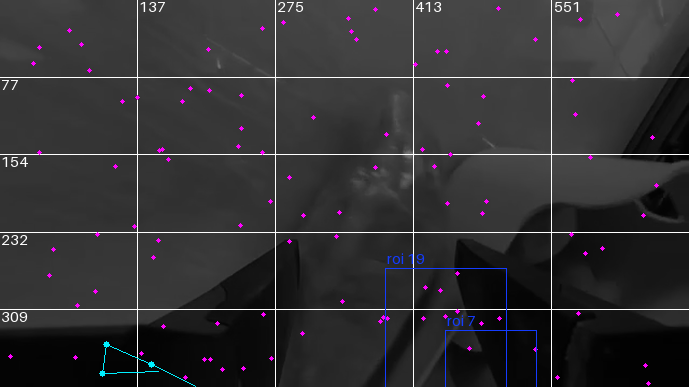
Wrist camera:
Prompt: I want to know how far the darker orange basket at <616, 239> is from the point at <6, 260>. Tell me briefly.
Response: Roughly 25.9 cm.

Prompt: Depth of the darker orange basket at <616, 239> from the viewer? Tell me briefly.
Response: Roughly 18.5 cm.

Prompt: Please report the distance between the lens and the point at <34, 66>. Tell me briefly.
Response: That's 9.2 cm.

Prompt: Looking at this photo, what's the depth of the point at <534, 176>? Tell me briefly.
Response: About 12.8 cm from the camera.

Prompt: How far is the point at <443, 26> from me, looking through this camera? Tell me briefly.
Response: 14.7 cm or so.

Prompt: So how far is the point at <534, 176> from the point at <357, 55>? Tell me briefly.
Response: Best guess: 8.0 cm.

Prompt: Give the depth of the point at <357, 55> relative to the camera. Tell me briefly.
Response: I'd estimate 13.4 cm.

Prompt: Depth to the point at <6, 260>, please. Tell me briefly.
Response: Somewhere near 10.4 cm.

